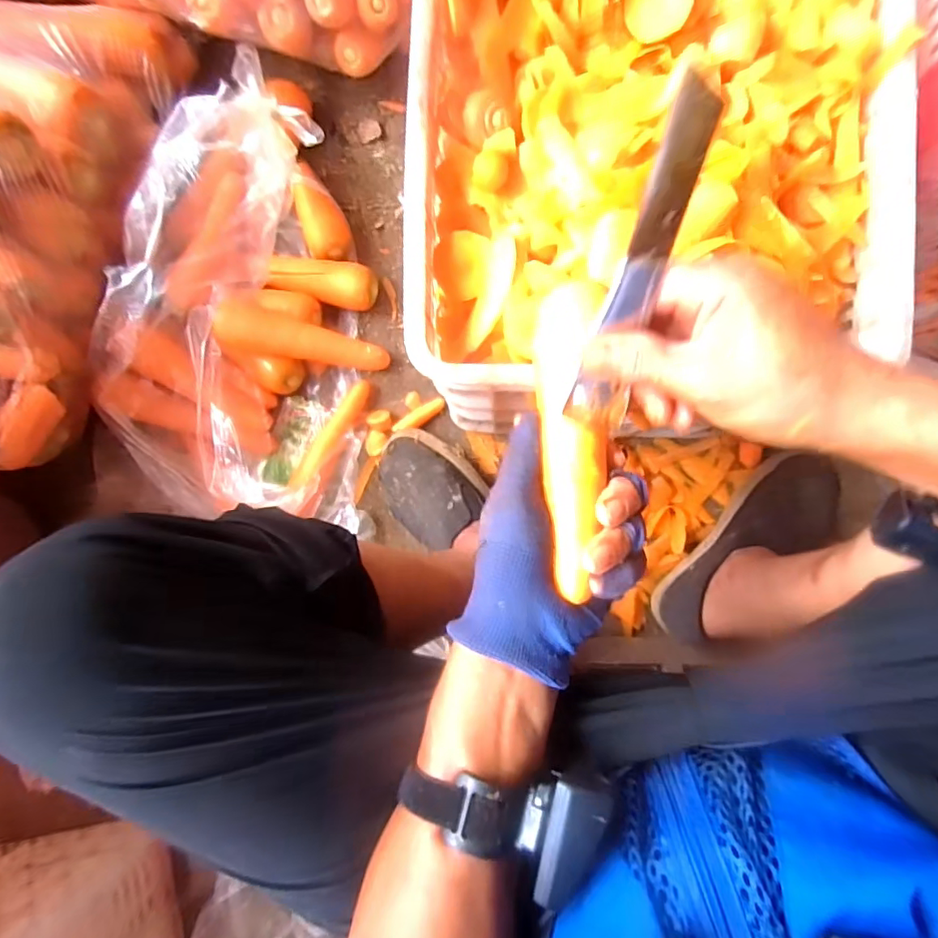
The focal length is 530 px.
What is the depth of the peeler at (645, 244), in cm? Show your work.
Opposite edges: (709, 83), (589, 419)
True size ≈ 17.6 cm
Size in the image = sqrt((709 - 589)^2 + (419 - 83)^2) = 357 px
Depth = focal length * true size / size in the image = 530 * 17.6 / 357 = 26.1 cm
